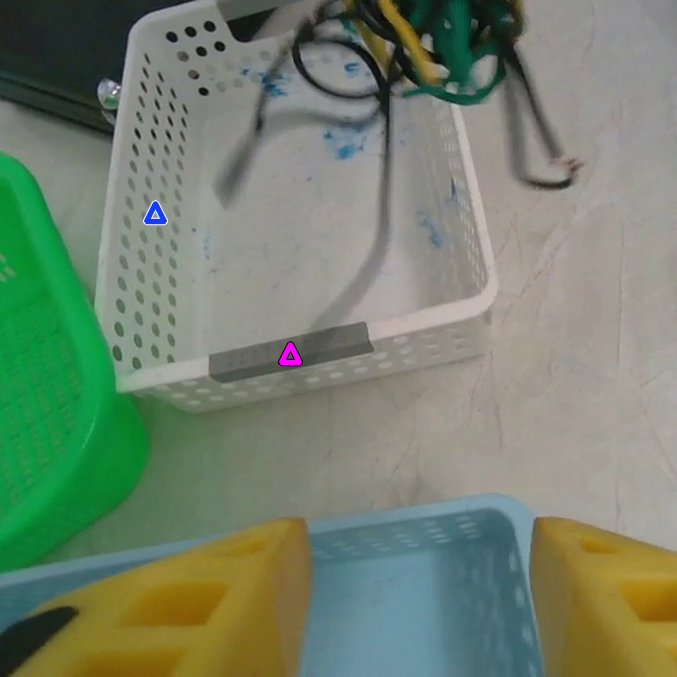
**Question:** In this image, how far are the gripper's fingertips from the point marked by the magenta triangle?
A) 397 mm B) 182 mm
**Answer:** B)

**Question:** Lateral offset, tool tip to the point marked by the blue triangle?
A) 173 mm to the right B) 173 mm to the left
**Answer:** B)

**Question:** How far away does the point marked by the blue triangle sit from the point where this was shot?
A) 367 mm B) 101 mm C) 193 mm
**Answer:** A)

